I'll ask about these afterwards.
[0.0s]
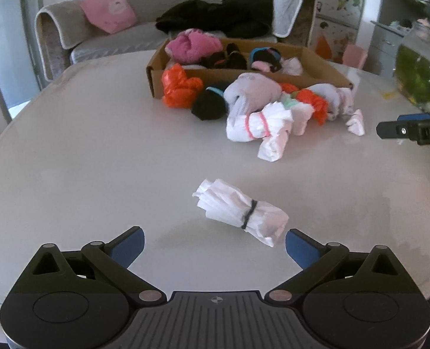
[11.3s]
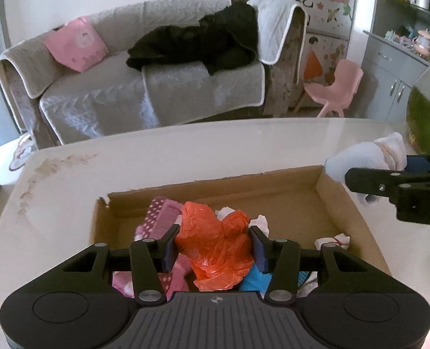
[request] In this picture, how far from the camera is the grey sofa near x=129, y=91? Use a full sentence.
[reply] In this image, the depth of the grey sofa near x=129, y=91 is roughly 933 mm.
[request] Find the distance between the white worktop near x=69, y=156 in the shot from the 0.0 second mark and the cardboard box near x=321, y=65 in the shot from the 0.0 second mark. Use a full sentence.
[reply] From the white worktop near x=69, y=156 in the shot from the 0.0 second mark to the cardboard box near x=321, y=65 in the shot from the 0.0 second mark it is 463 mm.
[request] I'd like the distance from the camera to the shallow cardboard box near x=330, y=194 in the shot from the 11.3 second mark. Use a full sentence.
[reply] The distance from the camera to the shallow cardboard box near x=330, y=194 in the shot from the 11.3 second mark comes out to 294 mm.
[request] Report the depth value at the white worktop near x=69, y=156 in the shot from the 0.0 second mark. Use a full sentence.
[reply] Looking through the camera, the white worktop near x=69, y=156 in the shot from the 0.0 second mark is about 220 mm away.
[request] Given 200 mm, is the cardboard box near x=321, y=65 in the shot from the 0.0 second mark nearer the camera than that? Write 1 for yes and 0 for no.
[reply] 0
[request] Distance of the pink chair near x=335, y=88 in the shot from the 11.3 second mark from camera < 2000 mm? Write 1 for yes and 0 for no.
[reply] 1
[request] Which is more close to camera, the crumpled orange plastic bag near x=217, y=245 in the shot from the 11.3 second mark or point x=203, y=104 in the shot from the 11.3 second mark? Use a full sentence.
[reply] From the camera's viewpoint, the closer of the crumpled orange plastic bag near x=217, y=245 in the shot from the 11.3 second mark and point x=203, y=104 in the shot from the 11.3 second mark is the crumpled orange plastic bag near x=217, y=245 in the shot from the 11.3 second mark.
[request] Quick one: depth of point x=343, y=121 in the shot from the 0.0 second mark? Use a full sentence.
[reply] Point x=343, y=121 in the shot from the 0.0 second mark has a depth from the camera of 293 mm.
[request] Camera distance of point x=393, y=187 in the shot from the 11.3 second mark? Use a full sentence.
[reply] Measured from the camera, point x=393, y=187 in the shot from the 11.3 second mark is 103 mm away.
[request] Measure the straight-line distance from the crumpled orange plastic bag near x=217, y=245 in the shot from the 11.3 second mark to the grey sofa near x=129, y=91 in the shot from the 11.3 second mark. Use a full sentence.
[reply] The grey sofa near x=129, y=91 in the shot from the 11.3 second mark lies at a distance from the crumpled orange plastic bag near x=217, y=245 in the shot from the 11.3 second mark of about 1002 mm.
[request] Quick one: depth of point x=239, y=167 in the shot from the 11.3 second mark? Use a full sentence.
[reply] The z-distance from the camera to point x=239, y=167 in the shot from the 11.3 second mark is 369 mm.
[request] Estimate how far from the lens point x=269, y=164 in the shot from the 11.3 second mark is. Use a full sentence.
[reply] Point x=269, y=164 in the shot from the 11.3 second mark has a depth from the camera of 375 mm.
